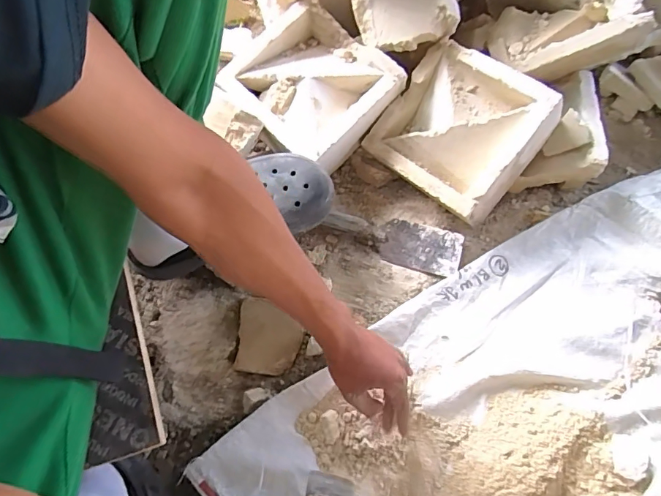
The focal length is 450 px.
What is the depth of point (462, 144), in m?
0.628
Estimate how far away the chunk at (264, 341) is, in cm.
61.6
